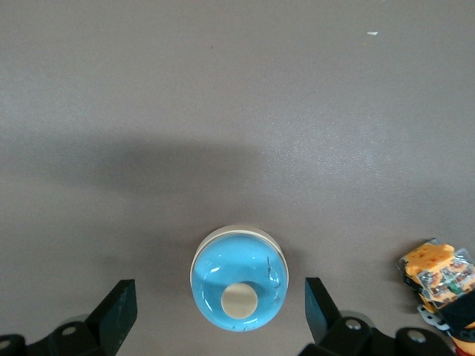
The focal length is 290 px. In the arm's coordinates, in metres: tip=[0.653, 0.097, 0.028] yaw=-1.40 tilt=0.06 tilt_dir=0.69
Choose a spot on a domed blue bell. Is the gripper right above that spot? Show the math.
Domed blue bell: pixel (237, 279)
Spot straight below the gripper: (220, 283)
Offset right in the picture ≈ 0.010 m
Offset up in the picture ≈ 0.004 m
Picture right, in the arm's axes = (cos(yaw), sin(yaw)) = (cos(-1.40), sin(-1.40)) = (0.170, -0.985)
Picture up, in the arm's axes = (-sin(yaw), cos(yaw)) = (0.985, 0.170)
Move = offset right * picture right + offset up * picture up = 0.010 * (0.170, -0.985) + 0.004 * (0.985, 0.170) = (0.006, -0.009) m
Target = tip + move = (0.653, 0.097) + (0.006, -0.009) = (0.659, 0.088) m
Length of the move = sqrt(0.006^2 + (-0.009)^2) = 0.011 m
Lined up (within 0.02 m)? 0.011 < 0.02, so yes
